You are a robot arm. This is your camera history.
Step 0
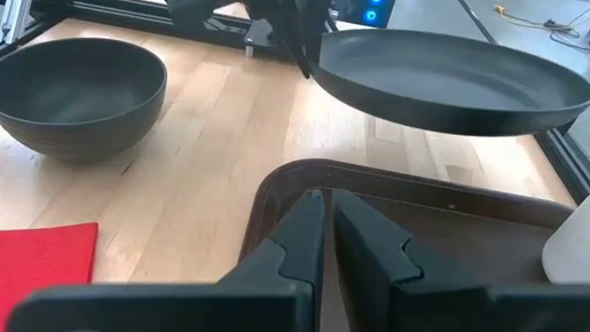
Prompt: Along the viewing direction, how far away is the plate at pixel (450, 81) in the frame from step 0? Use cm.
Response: 37 centimetres.

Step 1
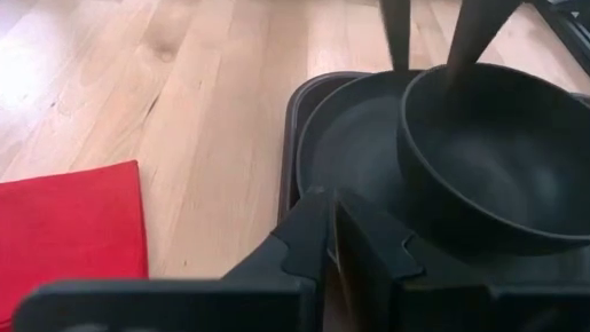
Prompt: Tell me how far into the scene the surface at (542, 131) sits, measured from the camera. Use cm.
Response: 29 centimetres.

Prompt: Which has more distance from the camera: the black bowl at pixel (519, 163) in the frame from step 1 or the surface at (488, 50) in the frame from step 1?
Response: The surface at (488, 50) in the frame from step 1.

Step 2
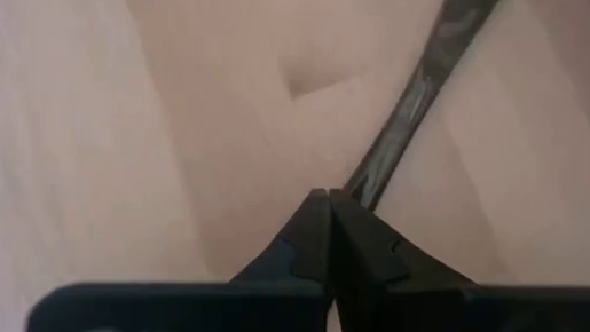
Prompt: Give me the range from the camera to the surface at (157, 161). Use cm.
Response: 13 centimetres.

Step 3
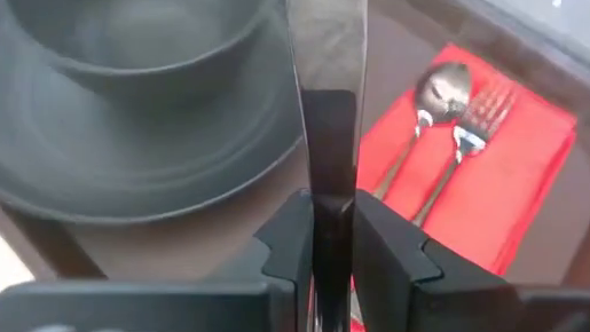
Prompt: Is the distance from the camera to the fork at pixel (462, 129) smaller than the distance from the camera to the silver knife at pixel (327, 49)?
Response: No.

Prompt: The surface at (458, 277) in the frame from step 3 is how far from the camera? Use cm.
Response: 6 centimetres.

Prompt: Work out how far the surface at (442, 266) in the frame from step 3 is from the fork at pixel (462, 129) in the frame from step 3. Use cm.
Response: 24 centimetres.

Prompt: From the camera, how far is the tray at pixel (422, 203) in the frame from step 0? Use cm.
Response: 38 centimetres.

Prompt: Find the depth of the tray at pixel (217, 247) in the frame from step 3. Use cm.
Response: 23 centimetres.

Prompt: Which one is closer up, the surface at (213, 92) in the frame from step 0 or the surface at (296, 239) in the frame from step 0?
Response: The surface at (296, 239) in the frame from step 0.

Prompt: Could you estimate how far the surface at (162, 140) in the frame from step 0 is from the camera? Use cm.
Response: 40 centimetres.

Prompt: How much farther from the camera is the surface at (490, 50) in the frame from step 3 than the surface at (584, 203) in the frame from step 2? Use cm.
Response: 20 centimetres.

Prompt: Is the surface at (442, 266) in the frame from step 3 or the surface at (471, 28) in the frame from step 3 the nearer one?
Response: The surface at (442, 266) in the frame from step 3.

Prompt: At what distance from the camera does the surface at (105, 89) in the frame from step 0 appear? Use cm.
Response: 40 centimetres.

